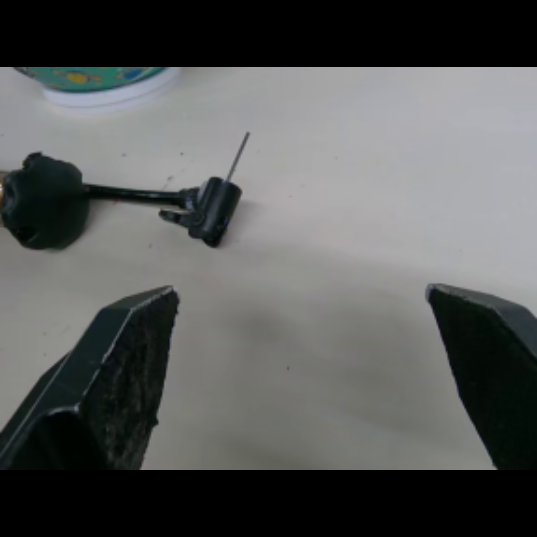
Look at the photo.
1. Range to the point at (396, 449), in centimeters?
8.7
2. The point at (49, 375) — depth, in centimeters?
5.9
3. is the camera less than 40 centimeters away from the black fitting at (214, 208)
Yep.
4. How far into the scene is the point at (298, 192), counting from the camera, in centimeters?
18.6
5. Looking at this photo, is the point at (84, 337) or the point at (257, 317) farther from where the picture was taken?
point at (257, 317)
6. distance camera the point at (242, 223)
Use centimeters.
17.9
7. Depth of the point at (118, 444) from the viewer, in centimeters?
6.4
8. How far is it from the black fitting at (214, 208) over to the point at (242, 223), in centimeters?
1.7
